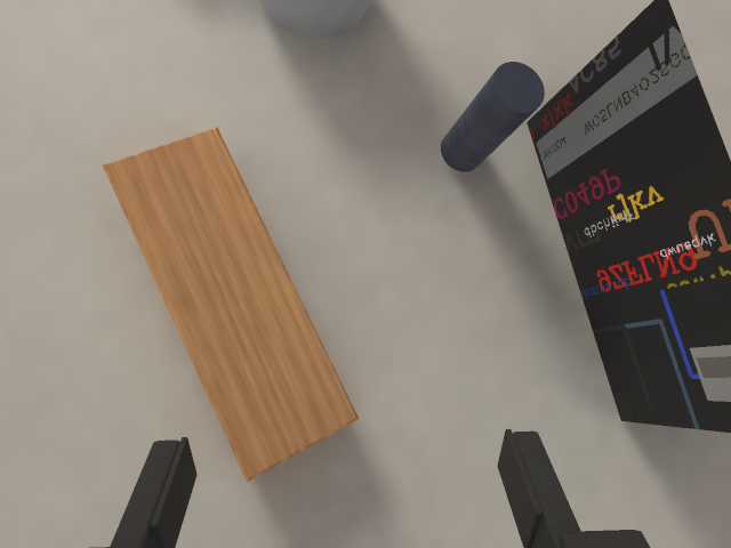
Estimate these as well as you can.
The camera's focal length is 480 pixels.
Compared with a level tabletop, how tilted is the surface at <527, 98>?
~0°.
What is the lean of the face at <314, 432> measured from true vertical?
~89°.
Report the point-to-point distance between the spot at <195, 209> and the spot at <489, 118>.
~117 millimeters.
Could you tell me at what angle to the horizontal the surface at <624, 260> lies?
~90°.
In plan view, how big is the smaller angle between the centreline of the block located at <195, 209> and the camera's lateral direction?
~63°.
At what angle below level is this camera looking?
~72°.
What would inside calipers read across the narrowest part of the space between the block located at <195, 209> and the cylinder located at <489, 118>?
~94 millimeters.
